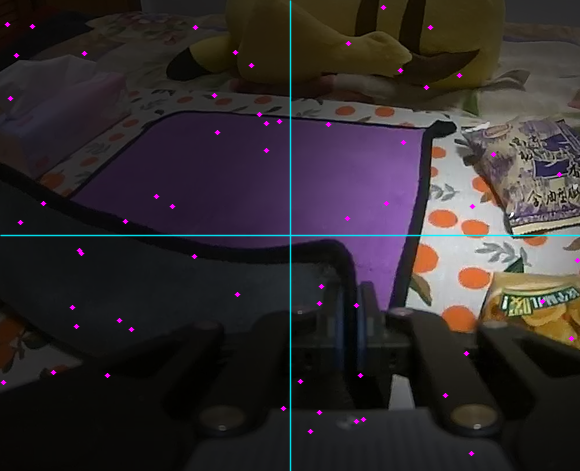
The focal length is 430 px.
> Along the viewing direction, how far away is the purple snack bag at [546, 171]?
277 millimetres
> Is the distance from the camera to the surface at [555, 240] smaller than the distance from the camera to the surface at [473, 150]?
Yes
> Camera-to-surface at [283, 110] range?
459 millimetres
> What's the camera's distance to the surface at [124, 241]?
206 millimetres
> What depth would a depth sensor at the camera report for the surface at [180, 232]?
303 millimetres
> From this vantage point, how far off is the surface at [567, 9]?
1128 millimetres
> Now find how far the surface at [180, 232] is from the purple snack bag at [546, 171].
274 millimetres
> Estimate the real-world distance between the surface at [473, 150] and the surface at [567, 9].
1350 millimetres
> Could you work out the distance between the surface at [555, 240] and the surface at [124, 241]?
274 millimetres
